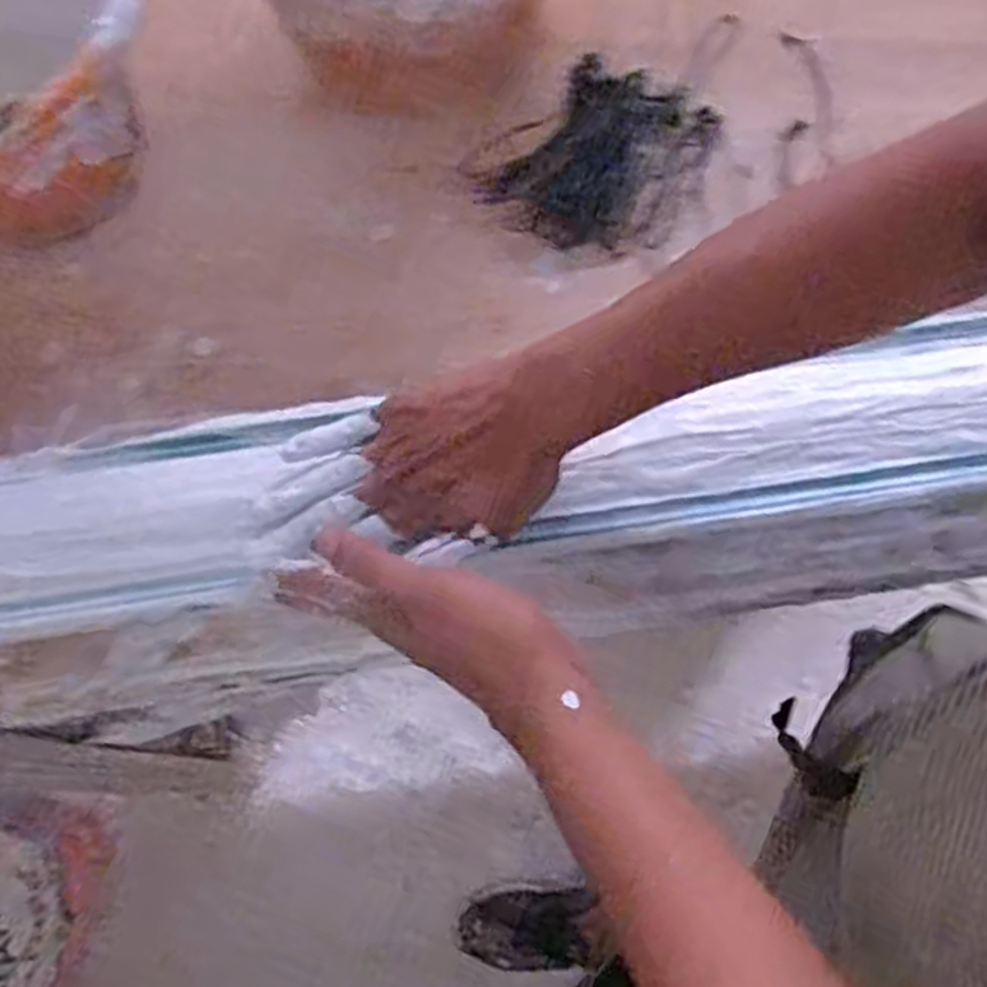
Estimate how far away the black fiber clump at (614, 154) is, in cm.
69.2
